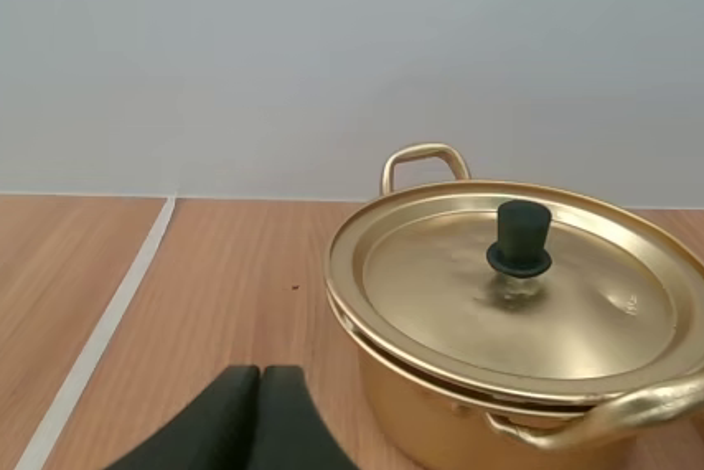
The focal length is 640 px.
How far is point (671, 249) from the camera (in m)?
0.299
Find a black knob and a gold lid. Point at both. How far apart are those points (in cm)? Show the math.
Black knob: pixel (523, 220), depth ~ 26.7 cm
Gold lid: pixel (625, 314), depth ~ 25.9 cm
Offset in the image plane ~ 5.5 cm
Depth offset = 26.7 - 25.9 = 0.8 cm
Distance = sqrt(offset in the image plane**2 + depth offset**2) = sqrt(5.5**2 + 0.8**2) = 5.6 cm
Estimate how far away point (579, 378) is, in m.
0.227
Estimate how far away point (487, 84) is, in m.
0.446
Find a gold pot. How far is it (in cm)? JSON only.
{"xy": [523, 350], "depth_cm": 23.9}
